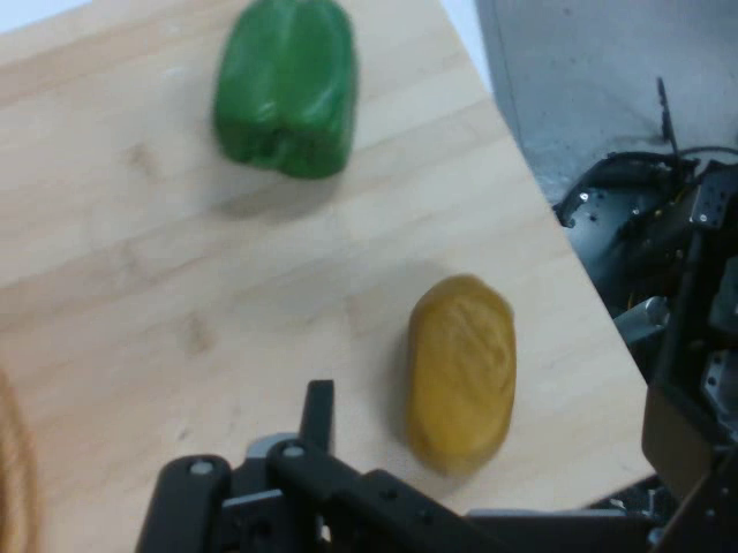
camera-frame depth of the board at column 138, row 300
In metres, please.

0.350 m

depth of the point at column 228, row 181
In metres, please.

0.367 m

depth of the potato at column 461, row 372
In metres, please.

0.295 m

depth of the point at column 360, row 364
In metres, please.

0.350 m

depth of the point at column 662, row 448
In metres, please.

0.160 m

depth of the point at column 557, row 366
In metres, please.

0.355 m

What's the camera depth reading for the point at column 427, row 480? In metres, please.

0.338 m

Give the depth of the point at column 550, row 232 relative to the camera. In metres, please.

0.372 m

